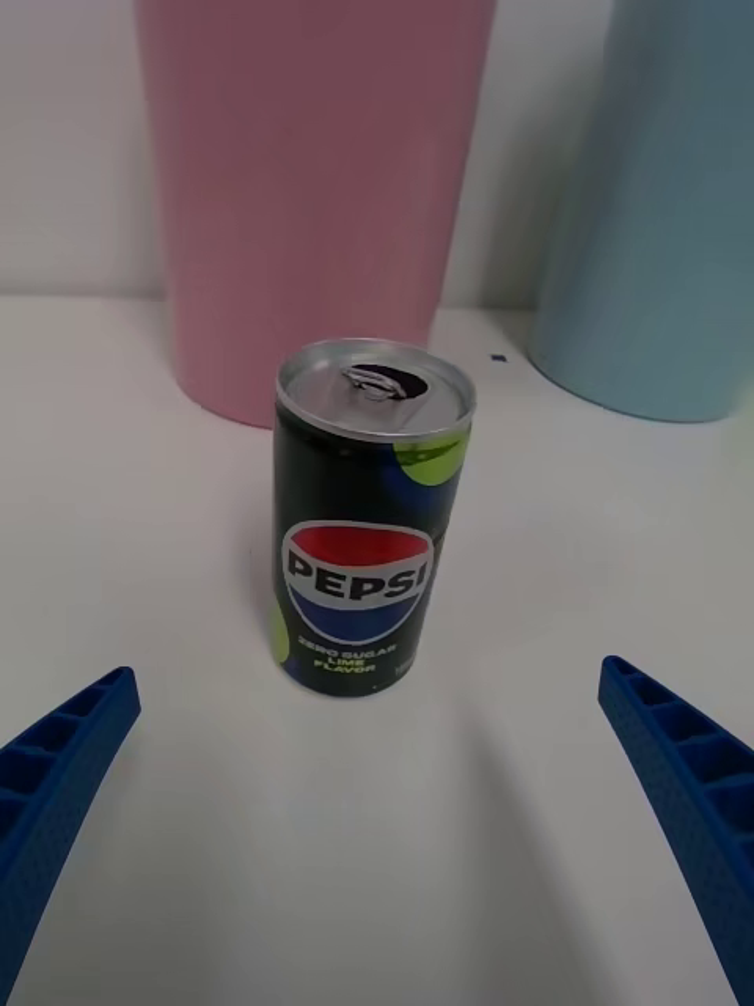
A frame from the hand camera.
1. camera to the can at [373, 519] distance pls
15.3 cm
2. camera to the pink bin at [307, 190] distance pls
25.2 cm
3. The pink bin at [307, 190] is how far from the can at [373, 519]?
16.8 cm
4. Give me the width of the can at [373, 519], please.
4.8 cm
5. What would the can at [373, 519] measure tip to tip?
11.0 cm
